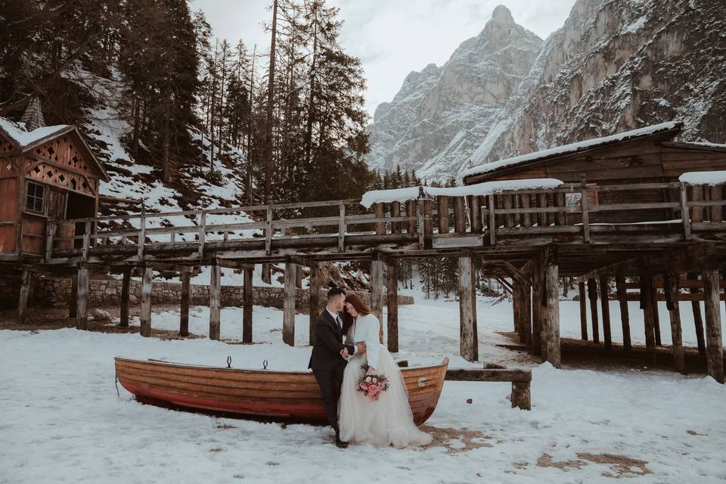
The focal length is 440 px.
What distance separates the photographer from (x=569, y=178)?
52.2 feet

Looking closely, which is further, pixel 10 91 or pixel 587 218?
pixel 10 91

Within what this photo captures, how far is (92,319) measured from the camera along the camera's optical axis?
1861 cm

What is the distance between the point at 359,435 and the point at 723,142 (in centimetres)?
8117

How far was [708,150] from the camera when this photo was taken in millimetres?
15453

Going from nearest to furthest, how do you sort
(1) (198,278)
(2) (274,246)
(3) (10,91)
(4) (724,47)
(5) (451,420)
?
(5) (451,420) < (2) (274,246) < (1) (198,278) < (3) (10,91) < (4) (724,47)

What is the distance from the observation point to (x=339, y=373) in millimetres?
6098

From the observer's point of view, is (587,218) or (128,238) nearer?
(587,218)

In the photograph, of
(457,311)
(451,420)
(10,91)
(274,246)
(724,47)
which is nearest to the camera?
(451,420)

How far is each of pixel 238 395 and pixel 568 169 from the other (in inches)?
554

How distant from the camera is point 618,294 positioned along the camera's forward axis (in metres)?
17.0

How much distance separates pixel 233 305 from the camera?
24.0 meters

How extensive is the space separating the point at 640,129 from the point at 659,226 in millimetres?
5099

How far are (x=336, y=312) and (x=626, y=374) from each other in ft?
32.2

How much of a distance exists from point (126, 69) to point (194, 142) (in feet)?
44.4

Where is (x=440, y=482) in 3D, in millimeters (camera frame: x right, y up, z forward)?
(823, -2558, 4668)

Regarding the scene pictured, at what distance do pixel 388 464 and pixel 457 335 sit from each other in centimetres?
1897

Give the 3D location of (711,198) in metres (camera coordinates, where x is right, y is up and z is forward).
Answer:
(9.56, 1.19, 12.07)

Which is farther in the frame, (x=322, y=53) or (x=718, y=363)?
(x=322, y=53)

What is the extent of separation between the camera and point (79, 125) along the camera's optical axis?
34.1 metres

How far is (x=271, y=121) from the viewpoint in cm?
2652

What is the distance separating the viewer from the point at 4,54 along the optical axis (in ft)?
91.7

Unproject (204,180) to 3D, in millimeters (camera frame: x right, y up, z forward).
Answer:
(-14735, 5732, 40875)
